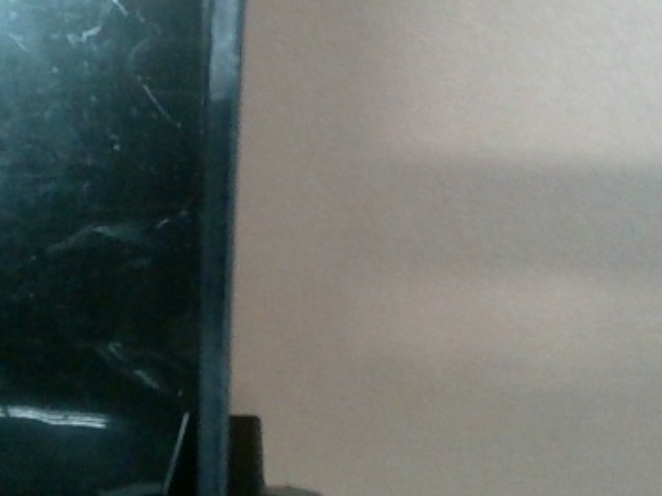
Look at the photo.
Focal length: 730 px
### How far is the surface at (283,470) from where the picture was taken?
21.4cm

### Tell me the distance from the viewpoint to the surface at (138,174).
19.1cm

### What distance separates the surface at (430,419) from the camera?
21.5cm

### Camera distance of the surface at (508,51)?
19.1cm

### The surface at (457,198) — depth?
19.9cm

